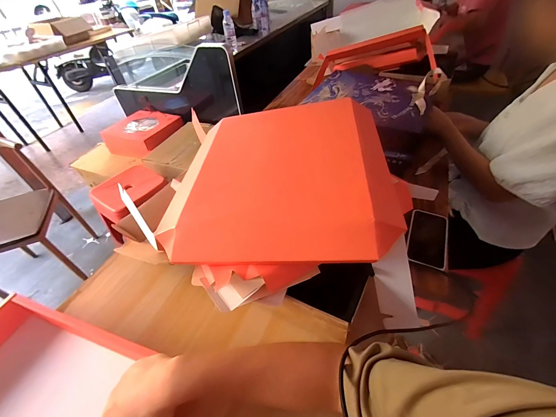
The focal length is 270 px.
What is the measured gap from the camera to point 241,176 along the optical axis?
56.6cm

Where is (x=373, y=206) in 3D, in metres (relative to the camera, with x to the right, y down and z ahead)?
(0.146, -0.003, 0.407)

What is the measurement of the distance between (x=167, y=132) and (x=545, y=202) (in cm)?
185.1

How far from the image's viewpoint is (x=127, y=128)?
1.899 metres

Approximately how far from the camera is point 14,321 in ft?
1.635

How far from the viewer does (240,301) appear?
39.5 cm

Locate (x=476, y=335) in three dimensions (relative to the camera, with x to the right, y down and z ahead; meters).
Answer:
(0.871, 0.556, 1.171)

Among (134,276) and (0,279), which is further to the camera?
(0,279)

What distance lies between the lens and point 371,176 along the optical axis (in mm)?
459

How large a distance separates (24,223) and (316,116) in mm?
1461

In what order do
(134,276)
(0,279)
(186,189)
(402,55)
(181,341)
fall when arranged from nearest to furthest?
(181,341) < (186,189) < (134,276) < (402,55) < (0,279)

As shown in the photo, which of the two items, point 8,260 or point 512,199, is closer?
point 512,199

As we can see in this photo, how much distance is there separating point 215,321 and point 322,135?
0.432 m

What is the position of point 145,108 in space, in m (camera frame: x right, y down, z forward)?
(-0.988, -0.749, 1.989)

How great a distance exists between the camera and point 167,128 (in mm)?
1780

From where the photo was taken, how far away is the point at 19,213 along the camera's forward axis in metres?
1.328

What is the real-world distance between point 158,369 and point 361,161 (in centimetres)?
45.0

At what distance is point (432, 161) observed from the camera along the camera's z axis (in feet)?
2.679

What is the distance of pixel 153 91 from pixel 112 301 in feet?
6.012

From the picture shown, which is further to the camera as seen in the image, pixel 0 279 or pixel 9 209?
pixel 0 279

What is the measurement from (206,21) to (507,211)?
2034 mm

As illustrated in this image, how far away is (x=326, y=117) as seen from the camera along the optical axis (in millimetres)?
610

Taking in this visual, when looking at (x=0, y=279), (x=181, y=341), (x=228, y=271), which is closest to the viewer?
(x=228, y=271)
